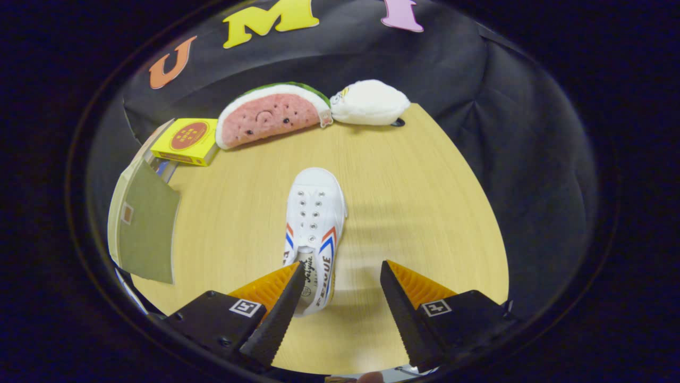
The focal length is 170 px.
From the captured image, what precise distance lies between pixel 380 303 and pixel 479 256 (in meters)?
0.185

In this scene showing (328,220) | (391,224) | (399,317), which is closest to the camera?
(399,317)

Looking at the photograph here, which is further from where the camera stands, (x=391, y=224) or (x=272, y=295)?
(x=391, y=224)

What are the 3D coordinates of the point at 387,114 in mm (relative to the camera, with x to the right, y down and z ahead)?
(93, -204, 325)

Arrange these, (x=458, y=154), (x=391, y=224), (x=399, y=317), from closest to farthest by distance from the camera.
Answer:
1. (x=399, y=317)
2. (x=391, y=224)
3. (x=458, y=154)

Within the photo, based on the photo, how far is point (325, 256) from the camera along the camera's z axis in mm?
182

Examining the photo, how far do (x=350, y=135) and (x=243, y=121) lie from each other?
0.256 m

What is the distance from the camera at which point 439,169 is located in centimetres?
31.9

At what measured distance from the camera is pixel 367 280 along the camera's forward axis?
0.195m

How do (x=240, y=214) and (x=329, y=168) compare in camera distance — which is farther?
(x=329, y=168)

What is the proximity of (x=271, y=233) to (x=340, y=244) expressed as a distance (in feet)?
0.350

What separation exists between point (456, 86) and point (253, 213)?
869 millimetres

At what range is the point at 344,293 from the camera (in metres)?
0.184

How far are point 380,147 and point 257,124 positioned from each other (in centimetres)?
27.9

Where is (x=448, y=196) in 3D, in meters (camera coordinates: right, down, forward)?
(0.190, 0.001, 0.275)

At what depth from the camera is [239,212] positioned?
259 mm

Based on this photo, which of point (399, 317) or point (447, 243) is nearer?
point (399, 317)

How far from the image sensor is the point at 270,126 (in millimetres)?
323

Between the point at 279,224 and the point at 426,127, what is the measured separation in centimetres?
48.0

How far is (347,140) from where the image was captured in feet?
1.234

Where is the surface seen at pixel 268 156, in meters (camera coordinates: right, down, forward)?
(-0.173, -0.103, 0.349)

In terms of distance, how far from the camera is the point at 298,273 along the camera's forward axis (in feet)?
0.413

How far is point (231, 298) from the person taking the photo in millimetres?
63
